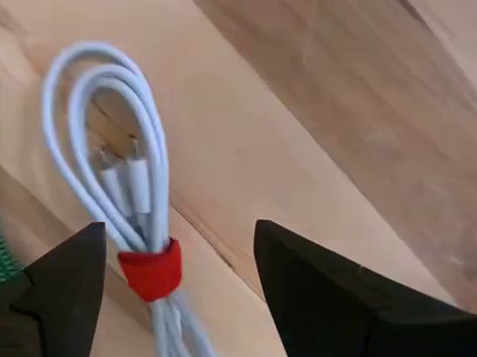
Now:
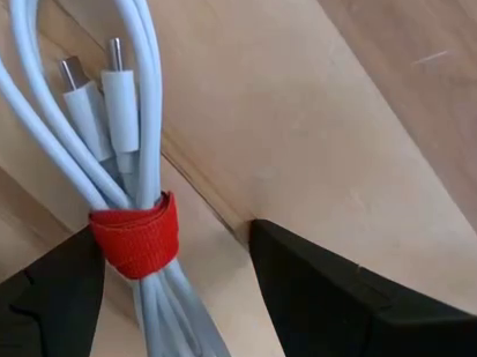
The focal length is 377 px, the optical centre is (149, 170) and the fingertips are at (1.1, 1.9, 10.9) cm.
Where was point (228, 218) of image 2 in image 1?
[229, 258]
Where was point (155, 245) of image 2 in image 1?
[163, 277]
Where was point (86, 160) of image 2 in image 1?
[115, 216]
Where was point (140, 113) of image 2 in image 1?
[152, 187]
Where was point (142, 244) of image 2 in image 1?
[154, 276]
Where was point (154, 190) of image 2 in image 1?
[163, 238]
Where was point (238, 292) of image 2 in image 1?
[238, 312]
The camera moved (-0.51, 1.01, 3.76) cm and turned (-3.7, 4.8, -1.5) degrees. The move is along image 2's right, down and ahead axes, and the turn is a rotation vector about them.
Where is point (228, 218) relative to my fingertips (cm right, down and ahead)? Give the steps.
Match in image 1: (229, 258)
Lens distortion: small
Without the rotation = (229, 258) rotated by (3.7, -4.8, 1.5) degrees = (194, 233)
Parallax in x = 194 − 228 = -34 px
Pixels from centre = 194 − 149 = 45 px
Depth = (focal length × move right − pixels from centre × move ahead) / parallax = (377 × (-0.51) − 45 × 3.76) / (-34) = (-192.27 − 169.2) / (-34) = -361.47 / (-34) = 10.6 cm
Right of the camera = (x − centre x) × depth / focal length = (228 − 149) × 10.6 / 377 = 2.2 cm
Down from the camera = (y − centre y) × depth / focal length = (218 − 170) × 10.6 / 377 = 1.3 cm
From the fingertips = (right, down, depth) − fingertips = (2.2, 1.3, 10.6) − (1.1, 1.9, 10.9) = (1.1, -0.6, -0.3) cm
If I closed now, would that point be between the fingertips? yes
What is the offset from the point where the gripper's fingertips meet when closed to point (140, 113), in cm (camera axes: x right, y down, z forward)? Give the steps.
Match in image 1: (152, 187)
Lens distortion: small
Without the rotation = (152, 187) rotated by (3.7, -4.8, 1.5) degrees = (120, 162)
Parallax in y = 162 − 113 = 49 px
Pixels from centre = 162 − 170 = -8 px
Depth = (focal length × move down − pixels from centre × move ahead) / parallax = (377 × 1.01 − (-8) × 3.76) / 49 = (380.77 − (-30.08)) / 49 = 410.85 / 49 = 8.4 cm
Right of the camera = (x − centre x) × depth / focal length = (140 − 149) × 8.4 / 377 = -0.2 cm
Down from the camera = (y − centre y) × depth / focal length = (113 − 170) × 8.4 / 377 = -1.3 cm
From the fingertips = (right, down, depth) − fingertips = (-0.2, -1.3, 8.4) − (1.1, 1.9, 10.9) = (-1.3, -3.2, -2.5) cm
If I closed now, would that point be between the fingertips? no
